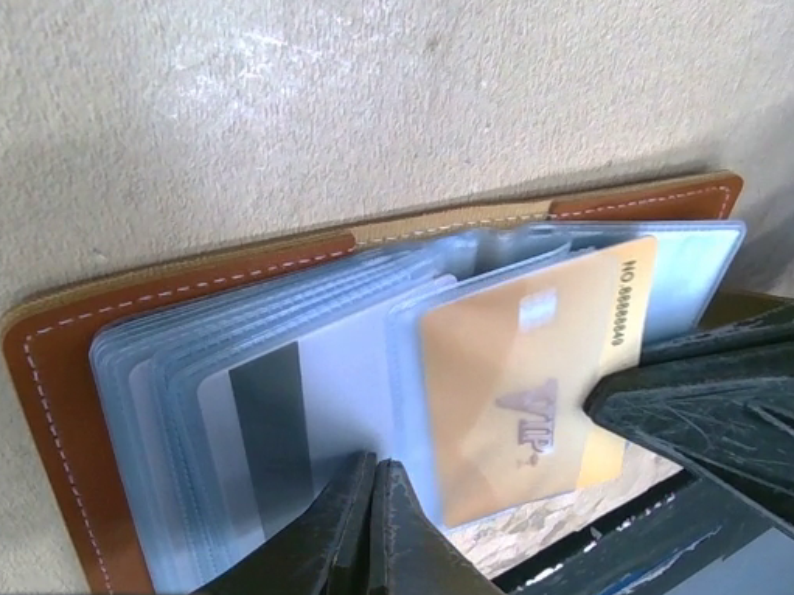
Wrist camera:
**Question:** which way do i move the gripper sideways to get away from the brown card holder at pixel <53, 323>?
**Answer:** Right.

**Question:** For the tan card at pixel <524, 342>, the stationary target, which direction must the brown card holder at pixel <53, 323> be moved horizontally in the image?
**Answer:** Right.

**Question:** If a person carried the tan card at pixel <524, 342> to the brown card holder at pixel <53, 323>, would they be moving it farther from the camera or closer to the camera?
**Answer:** Closer.

